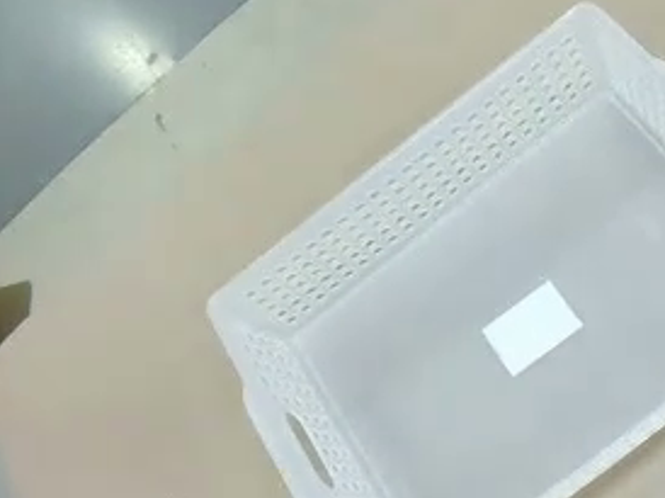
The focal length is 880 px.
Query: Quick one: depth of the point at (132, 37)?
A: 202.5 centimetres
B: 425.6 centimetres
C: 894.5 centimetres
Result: A
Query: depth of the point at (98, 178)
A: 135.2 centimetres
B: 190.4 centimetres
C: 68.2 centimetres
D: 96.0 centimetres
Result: B
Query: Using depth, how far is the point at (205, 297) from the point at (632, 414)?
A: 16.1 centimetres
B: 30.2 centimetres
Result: B
